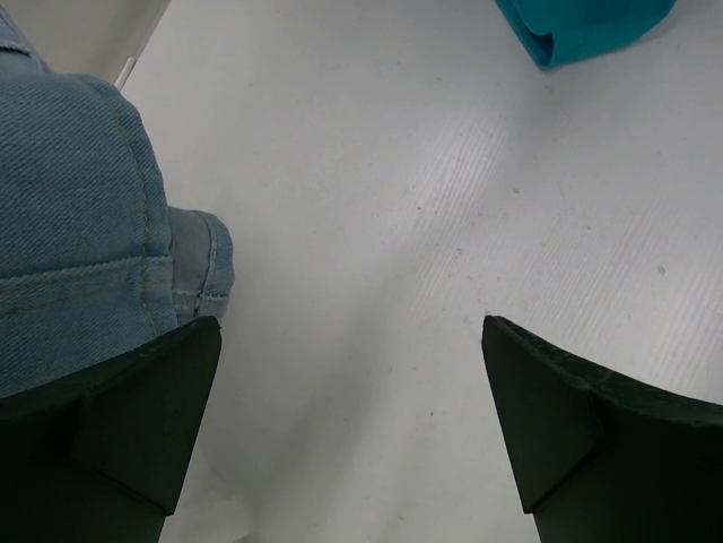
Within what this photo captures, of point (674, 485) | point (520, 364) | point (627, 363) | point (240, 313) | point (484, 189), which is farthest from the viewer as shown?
point (240, 313)

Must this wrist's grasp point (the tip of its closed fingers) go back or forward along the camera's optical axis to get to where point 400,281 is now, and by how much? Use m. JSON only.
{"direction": "forward", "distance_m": 0.236}

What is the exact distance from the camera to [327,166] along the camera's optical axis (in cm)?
42.4

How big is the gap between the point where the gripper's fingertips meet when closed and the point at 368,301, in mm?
241

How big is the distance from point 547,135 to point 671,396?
0.342 m

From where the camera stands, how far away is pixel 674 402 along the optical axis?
0.245 ft

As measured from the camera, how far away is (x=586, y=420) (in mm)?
80

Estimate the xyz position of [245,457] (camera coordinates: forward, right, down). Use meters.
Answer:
(0.395, -0.107, 0.161)

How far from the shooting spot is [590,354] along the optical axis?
336 mm

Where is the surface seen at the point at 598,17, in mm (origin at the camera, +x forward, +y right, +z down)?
(364, 194, -216)

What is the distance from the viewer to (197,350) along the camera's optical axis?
0.438 feet

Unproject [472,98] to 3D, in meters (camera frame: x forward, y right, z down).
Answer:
(0.397, 0.097, -0.161)

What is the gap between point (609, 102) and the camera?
1.194 ft

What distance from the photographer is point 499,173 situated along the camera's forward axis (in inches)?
14.90

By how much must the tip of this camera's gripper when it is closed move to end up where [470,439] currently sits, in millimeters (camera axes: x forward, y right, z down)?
(199, 90, 112)

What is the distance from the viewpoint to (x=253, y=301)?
0.419m

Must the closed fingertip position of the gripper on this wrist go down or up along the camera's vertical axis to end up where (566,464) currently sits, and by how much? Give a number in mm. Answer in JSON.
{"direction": "down", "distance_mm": 22}

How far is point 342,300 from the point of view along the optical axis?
39.7 cm

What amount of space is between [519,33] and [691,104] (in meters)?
0.152

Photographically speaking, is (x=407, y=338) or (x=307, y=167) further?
(x=307, y=167)

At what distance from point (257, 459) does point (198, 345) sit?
11.73 inches

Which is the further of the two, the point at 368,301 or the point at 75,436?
the point at 368,301

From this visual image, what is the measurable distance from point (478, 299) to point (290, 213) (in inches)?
7.59

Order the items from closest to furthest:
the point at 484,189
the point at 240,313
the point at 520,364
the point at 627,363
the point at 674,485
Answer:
the point at 674,485 → the point at 520,364 → the point at 627,363 → the point at 484,189 → the point at 240,313

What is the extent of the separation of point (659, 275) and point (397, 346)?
21.0 centimetres

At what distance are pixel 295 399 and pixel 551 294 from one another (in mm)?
235

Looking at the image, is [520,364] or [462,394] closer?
[520,364]
